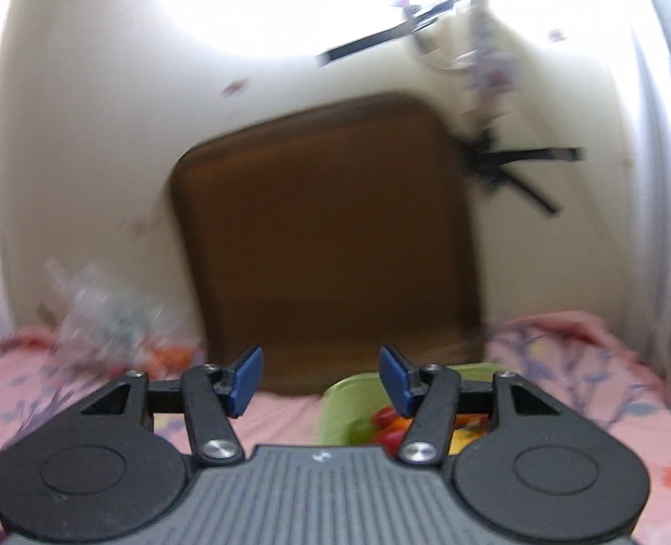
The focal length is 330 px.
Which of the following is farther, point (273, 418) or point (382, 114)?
point (382, 114)

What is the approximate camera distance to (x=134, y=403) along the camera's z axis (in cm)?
6.3

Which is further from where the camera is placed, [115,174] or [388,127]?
[115,174]

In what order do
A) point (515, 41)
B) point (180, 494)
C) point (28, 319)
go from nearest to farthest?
1. point (180, 494)
2. point (515, 41)
3. point (28, 319)

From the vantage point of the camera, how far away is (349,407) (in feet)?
0.949

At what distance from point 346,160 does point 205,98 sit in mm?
216

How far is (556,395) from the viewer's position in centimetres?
28.0

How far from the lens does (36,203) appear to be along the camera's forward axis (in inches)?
18.74

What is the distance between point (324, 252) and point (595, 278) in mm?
377

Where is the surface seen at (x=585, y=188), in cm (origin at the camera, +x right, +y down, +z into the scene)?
(32.9, -10.8, 34.5)

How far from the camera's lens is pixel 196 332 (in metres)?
0.464

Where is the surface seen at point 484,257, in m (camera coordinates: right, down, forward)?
(0.182, -0.018, 0.386)

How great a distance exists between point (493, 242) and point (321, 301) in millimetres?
224

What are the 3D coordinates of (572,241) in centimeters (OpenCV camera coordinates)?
(31.3, -4.1, 36.3)

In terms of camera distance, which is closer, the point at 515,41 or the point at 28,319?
the point at 515,41

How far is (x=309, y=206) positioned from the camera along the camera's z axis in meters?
0.386

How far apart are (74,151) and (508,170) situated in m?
0.674

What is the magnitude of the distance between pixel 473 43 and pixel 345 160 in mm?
207

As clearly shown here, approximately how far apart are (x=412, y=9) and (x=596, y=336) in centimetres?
47.4

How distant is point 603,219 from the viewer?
349 millimetres

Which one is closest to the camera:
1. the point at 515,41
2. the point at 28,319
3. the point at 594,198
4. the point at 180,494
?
the point at 180,494

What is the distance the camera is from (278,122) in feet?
1.235

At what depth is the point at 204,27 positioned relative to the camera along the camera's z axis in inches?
14.24
